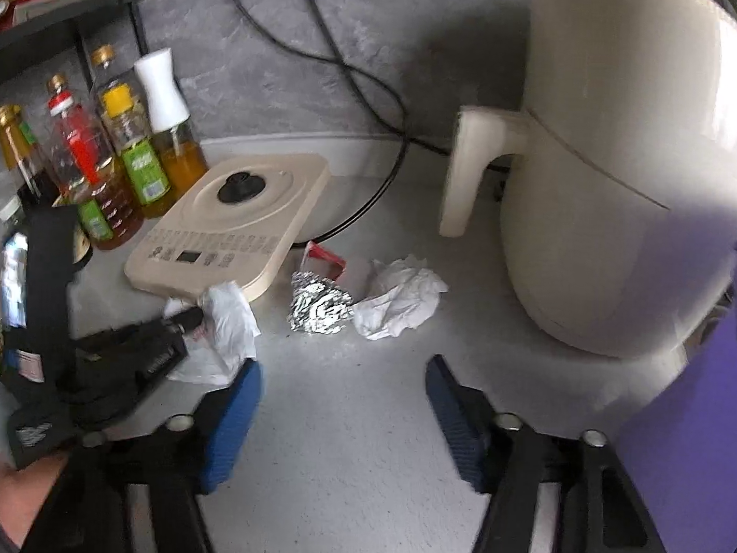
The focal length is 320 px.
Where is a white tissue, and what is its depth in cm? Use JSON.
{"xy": [404, 297], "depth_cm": 21.5}
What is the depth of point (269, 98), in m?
0.341
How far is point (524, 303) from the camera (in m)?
0.210
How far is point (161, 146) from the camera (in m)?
0.334
